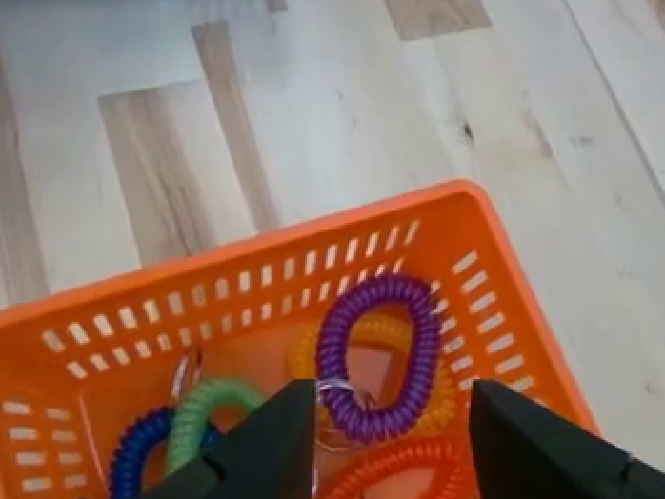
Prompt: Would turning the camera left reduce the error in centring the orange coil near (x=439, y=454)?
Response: No.

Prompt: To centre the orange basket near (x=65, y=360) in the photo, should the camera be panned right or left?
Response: Left.

